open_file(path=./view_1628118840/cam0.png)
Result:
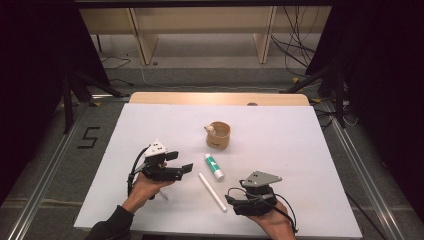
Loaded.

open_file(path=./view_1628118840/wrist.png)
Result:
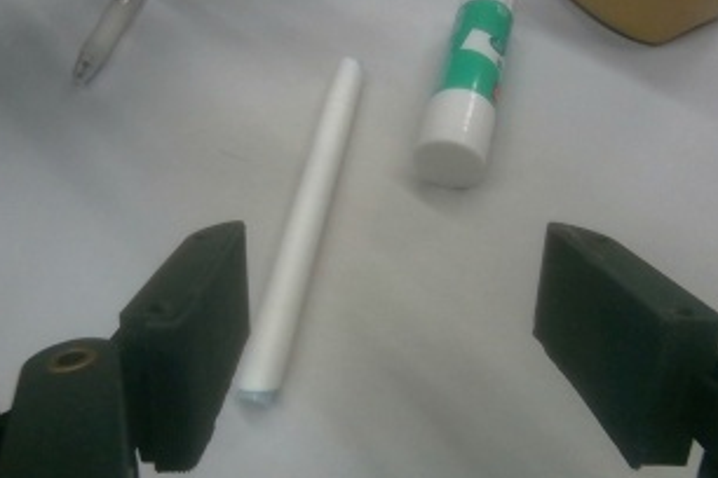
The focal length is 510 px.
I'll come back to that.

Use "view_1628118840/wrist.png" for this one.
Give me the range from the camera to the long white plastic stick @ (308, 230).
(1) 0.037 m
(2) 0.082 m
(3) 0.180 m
3

